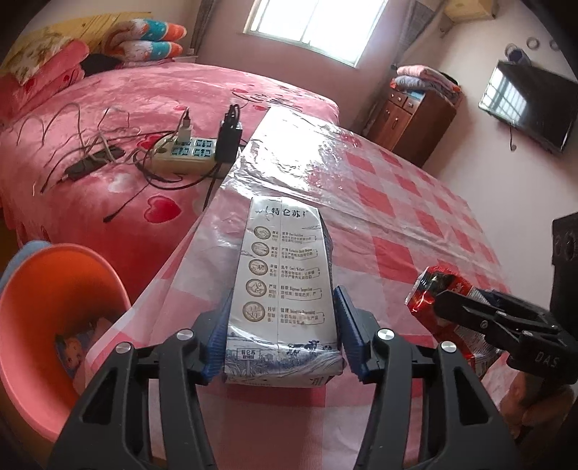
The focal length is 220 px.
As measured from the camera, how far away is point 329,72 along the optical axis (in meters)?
1.989

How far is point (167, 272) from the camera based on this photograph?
155 mm

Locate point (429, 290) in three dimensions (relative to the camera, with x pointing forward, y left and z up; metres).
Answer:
(0.128, -0.100, -0.038)

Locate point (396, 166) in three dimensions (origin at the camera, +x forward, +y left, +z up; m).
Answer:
(0.438, -0.251, 0.157)

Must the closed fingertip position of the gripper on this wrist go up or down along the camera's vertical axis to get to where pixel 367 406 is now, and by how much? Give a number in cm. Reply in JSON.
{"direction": "down", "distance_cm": 7.5}

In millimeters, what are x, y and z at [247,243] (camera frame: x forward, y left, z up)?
(133, 23, -4)

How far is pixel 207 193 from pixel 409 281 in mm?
296

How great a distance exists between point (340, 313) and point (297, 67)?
2.750 m

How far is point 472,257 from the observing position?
29.6cm

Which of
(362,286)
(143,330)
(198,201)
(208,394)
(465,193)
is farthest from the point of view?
(465,193)

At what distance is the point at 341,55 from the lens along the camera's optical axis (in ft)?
6.076

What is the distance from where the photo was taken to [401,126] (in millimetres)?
1413

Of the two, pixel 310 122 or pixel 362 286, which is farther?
pixel 310 122

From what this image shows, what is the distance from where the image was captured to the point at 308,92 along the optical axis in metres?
1.389

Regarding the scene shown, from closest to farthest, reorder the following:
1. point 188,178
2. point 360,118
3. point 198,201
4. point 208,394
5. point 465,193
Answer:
1. point 208,394
2. point 198,201
3. point 188,178
4. point 465,193
5. point 360,118

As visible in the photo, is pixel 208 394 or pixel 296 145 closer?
pixel 208 394

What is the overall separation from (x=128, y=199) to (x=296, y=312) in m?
0.299

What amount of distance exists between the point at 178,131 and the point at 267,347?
1.363 feet

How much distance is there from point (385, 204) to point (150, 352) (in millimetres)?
307

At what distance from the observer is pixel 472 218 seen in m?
0.453

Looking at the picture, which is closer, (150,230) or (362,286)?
(362,286)

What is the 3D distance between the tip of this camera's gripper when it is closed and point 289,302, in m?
0.024

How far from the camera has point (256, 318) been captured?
3.87 inches

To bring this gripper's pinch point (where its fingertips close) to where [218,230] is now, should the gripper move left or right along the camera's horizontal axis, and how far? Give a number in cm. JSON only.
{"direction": "left", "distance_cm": 5.1}

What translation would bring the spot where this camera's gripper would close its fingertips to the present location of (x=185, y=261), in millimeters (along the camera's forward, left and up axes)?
(5, 66, 18)

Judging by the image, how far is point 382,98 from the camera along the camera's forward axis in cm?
198.4

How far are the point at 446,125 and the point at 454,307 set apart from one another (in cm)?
179.7
